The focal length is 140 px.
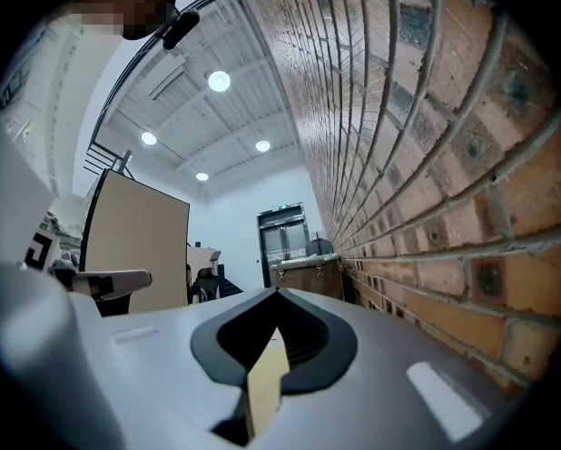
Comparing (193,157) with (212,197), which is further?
(212,197)

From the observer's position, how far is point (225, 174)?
610.8 cm

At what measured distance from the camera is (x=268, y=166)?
5529 millimetres

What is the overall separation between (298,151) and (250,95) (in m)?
2.843

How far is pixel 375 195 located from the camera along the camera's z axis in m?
0.302

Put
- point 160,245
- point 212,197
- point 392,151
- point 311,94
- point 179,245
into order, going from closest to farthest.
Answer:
1. point 392,151
2. point 311,94
3. point 160,245
4. point 179,245
5. point 212,197

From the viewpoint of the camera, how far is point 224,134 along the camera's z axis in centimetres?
428.2

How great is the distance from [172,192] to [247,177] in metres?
3.177

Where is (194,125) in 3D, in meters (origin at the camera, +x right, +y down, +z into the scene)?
(-2.961, -3.374, 3.605)

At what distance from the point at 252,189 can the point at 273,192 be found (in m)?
0.947

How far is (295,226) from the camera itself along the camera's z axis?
4729 mm

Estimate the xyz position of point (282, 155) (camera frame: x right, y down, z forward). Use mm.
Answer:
(94, -3009, 5479)

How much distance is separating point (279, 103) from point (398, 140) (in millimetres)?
5167

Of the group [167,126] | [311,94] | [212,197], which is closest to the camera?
[311,94]

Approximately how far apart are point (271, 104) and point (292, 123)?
0.947m

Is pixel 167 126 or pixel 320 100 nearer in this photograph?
pixel 320 100

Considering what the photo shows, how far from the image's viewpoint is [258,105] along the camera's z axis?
3.559 metres

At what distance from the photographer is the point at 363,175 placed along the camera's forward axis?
1.125ft

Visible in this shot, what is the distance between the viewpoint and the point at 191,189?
558.3 cm

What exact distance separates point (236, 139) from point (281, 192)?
272.0 cm

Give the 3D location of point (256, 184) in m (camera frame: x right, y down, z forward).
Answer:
(-1.004, -1.698, 5.499)

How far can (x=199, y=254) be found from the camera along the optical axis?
3358 millimetres

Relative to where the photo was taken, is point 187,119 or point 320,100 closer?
point 320,100
